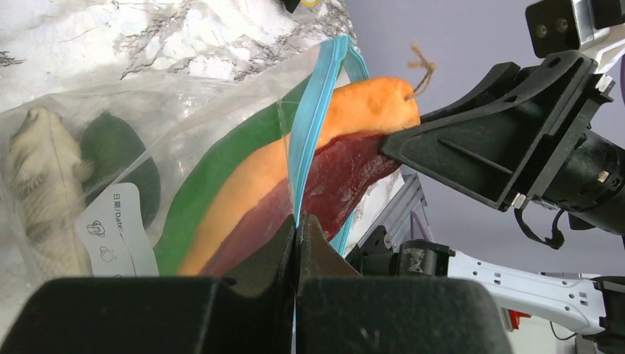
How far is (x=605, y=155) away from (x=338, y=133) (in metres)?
0.177

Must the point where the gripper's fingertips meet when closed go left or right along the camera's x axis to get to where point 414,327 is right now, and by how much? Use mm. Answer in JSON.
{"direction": "right", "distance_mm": 17}

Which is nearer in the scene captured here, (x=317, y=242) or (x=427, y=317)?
(x=427, y=317)

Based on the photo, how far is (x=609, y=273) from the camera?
633 millimetres

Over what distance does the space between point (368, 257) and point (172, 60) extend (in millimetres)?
411

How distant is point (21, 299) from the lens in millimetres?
230

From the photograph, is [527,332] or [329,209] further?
[527,332]

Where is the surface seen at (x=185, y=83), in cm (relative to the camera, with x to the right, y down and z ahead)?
(-14.0, -10.5, 34.3)

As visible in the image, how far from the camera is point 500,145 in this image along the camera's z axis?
0.202m

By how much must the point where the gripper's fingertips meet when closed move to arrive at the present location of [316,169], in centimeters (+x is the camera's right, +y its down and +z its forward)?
(0.8, -2.5, 3.8)

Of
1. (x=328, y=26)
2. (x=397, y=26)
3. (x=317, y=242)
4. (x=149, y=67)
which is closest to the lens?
(x=317, y=242)

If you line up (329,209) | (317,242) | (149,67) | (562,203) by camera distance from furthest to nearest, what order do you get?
(149,67)
(562,203)
(329,209)
(317,242)

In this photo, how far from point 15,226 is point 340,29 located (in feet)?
1.845

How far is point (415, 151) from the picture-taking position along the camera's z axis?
0.659 feet

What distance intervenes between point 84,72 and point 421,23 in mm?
581

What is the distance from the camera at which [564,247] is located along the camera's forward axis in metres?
0.658

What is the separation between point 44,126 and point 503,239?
0.818 meters

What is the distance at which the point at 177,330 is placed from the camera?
30 mm

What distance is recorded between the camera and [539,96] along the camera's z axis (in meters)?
0.194

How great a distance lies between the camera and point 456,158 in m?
0.203

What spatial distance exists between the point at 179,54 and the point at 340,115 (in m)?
0.248

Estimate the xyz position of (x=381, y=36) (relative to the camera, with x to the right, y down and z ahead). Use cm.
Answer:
(14.0, -30.7, 67.5)

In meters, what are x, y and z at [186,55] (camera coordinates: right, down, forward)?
(-0.144, -0.140, 0.354)

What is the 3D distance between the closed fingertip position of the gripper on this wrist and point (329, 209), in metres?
0.044

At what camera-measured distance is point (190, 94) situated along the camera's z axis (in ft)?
1.106

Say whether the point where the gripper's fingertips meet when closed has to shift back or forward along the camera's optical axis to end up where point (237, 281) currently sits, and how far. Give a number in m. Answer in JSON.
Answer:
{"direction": "back", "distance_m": 0.077}

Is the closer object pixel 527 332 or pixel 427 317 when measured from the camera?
pixel 427 317
